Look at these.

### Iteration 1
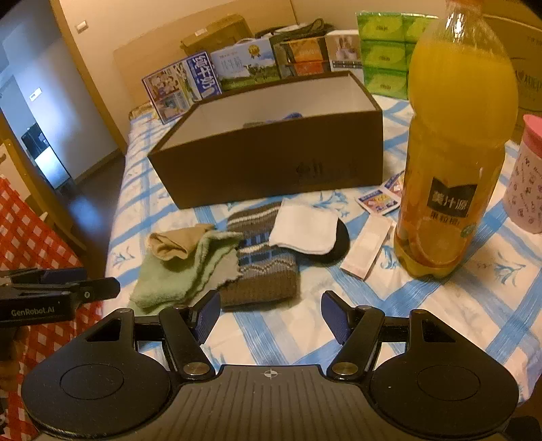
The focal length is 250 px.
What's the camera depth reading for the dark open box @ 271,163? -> 336 millimetres
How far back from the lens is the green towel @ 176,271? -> 288 millimetres

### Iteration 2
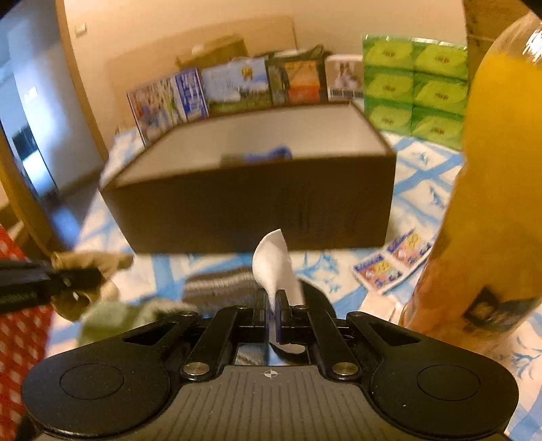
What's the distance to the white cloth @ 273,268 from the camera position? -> 152 millimetres
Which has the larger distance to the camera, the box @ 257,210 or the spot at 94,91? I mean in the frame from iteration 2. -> the spot at 94,91
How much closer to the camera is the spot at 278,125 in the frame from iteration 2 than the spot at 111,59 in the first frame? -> 720 millimetres
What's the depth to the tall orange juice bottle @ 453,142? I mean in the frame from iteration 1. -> 126 millimetres
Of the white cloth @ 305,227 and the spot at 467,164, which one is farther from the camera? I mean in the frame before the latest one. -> the white cloth @ 305,227
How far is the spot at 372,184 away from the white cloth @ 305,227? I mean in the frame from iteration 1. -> 135 millimetres
